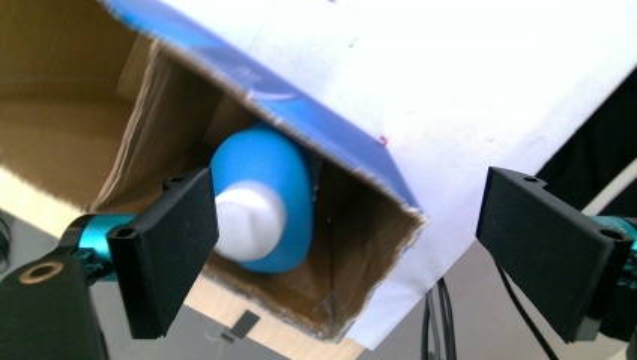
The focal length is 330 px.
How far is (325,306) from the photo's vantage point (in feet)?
0.68

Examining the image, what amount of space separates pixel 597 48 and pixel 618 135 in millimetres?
138

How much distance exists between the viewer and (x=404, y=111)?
11.95 inches

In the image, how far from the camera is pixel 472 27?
280mm

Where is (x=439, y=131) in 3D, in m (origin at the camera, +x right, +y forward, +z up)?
(0.114, 0.308, 0.046)

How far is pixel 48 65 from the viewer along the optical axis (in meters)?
0.23

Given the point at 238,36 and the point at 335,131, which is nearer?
the point at 335,131

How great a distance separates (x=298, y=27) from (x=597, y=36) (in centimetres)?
25.9

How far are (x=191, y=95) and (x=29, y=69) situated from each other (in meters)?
0.12

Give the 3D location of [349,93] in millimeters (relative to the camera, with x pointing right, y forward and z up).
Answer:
(28, 300, 80)

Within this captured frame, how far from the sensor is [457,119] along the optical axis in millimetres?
305

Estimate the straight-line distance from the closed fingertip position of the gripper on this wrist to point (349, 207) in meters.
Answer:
0.19

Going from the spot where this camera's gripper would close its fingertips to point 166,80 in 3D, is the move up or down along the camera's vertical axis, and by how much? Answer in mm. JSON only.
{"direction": "up", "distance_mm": 59}

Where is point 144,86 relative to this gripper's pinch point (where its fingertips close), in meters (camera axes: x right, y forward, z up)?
(-0.089, 0.034, 0.050)

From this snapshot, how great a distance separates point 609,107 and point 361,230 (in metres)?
0.33

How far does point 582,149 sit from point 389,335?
1.026 ft

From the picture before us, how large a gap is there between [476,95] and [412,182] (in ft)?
0.33

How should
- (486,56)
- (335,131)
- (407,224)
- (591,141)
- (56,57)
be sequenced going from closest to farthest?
(407,224)
(335,131)
(56,57)
(486,56)
(591,141)

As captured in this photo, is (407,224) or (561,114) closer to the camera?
(407,224)

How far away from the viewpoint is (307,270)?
23.5cm

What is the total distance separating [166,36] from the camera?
0.477 ft

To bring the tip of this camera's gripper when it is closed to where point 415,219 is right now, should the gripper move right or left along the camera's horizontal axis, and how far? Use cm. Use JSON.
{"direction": "right", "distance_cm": 3.9}

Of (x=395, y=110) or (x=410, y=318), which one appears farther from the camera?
(x=410, y=318)

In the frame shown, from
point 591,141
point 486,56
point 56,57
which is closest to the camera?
point 56,57

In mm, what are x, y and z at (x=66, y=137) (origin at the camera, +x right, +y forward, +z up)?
(-175, 225, 30)

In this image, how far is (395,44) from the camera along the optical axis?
28.6cm

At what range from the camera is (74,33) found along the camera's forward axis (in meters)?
0.24
